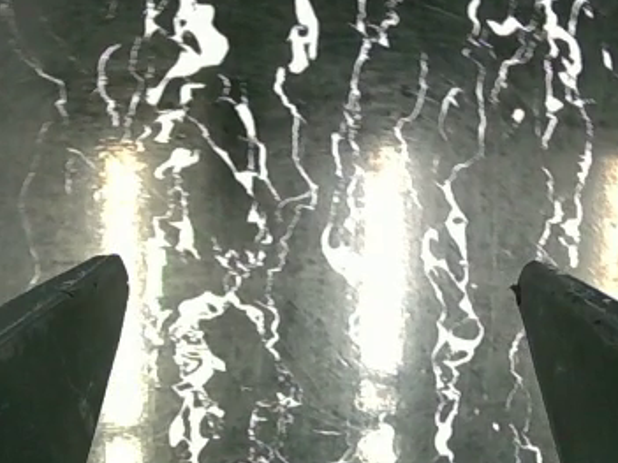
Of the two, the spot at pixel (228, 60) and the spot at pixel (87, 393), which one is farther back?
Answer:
The spot at pixel (228, 60).
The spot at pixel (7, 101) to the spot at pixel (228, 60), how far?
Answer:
11 centimetres.
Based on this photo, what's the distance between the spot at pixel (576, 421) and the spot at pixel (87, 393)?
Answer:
9 centimetres.
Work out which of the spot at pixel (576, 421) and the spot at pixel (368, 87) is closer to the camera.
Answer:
The spot at pixel (576, 421).
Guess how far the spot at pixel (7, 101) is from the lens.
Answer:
34 centimetres.
